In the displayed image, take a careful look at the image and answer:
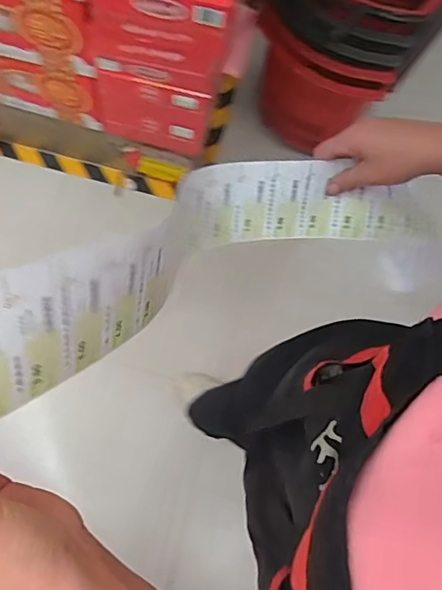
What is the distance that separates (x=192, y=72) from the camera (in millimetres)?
1048

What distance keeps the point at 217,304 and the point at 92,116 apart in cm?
56.9

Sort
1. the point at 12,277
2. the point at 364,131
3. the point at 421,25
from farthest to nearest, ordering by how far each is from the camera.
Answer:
the point at 421,25
the point at 364,131
the point at 12,277

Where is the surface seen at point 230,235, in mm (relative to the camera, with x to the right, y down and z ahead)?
(5, -64, 573)

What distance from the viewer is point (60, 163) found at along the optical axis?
1.488 m

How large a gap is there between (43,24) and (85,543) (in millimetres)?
1025

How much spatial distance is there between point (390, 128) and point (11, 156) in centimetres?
131.0

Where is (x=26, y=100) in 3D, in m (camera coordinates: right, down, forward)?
(-0.503, -0.487, 1.267)

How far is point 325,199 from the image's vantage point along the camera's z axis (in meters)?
0.586

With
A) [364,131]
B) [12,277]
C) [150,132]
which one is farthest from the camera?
[150,132]

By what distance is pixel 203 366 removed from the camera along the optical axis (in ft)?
4.328

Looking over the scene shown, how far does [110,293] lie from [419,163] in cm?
32.9

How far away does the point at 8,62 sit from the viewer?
3.737 feet

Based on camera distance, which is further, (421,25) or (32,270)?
(421,25)

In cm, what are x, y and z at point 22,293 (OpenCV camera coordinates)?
(-11.8, 0.0, 29.0)

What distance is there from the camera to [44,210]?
5.110 feet

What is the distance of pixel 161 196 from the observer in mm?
1512

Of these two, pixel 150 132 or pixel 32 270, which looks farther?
pixel 150 132

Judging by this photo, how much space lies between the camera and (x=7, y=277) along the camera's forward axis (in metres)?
0.282

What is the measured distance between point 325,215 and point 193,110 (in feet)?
2.201

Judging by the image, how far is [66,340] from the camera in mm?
329

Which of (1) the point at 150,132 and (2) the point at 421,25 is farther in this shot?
(1) the point at 150,132
